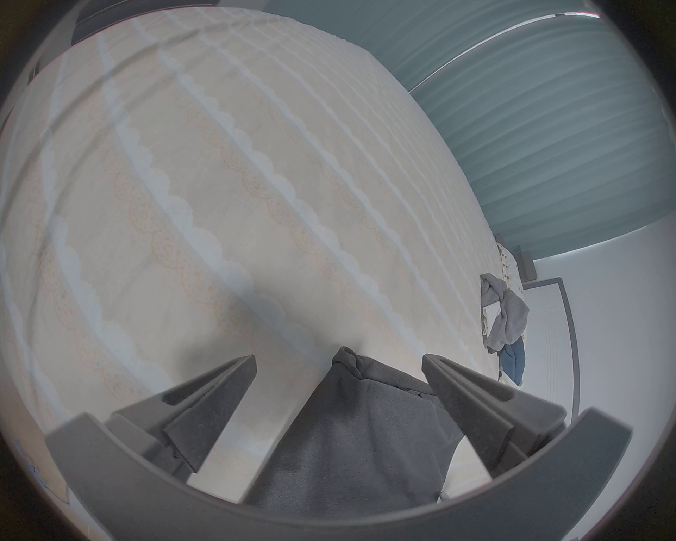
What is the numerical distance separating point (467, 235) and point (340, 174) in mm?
481

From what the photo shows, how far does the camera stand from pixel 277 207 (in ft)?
0.438

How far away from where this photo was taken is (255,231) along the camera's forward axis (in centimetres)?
12.0

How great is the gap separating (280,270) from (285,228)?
33 millimetres

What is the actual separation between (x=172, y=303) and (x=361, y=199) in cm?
19.2

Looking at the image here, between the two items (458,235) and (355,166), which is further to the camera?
(458,235)

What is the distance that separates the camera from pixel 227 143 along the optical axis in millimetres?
116

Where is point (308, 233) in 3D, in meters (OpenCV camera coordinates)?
(-0.023, -0.030, 0.145)

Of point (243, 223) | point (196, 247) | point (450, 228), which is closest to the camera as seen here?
point (196, 247)

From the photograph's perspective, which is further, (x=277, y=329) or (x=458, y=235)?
(x=458, y=235)

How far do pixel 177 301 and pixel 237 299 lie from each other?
0.119 feet

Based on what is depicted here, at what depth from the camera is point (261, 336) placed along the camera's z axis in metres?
0.107

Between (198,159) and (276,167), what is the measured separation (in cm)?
6.4

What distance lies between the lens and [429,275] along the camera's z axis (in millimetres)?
251

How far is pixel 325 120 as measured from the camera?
7.60 inches

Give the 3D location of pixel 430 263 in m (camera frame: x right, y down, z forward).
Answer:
(0.142, -0.011, 0.261)

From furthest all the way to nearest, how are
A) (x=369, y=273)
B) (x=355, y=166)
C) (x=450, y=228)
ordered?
(x=450, y=228) > (x=355, y=166) > (x=369, y=273)

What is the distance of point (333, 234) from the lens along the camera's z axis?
6.31 inches

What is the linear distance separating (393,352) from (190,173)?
0.235 metres

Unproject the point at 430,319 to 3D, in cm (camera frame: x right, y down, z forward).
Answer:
(12.7, 6.7, 23.0)

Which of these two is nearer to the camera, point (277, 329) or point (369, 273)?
point (277, 329)

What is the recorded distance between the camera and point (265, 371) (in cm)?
10.3

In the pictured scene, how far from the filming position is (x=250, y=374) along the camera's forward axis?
0.082 m
